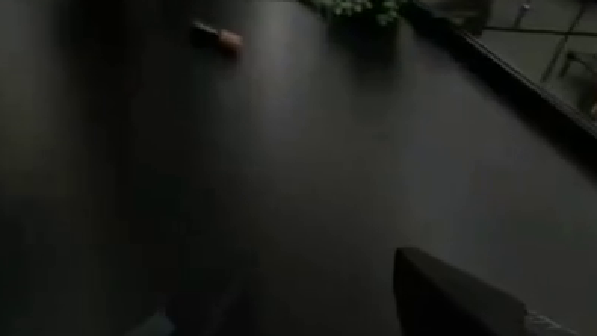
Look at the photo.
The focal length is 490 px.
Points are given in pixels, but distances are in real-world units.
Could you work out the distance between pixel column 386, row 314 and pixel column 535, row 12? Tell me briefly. roughly 155.0 inches
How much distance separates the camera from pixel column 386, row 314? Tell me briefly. About 9.4 inches from the camera.
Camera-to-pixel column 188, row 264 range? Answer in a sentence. Its depth is about 9.2 inches.
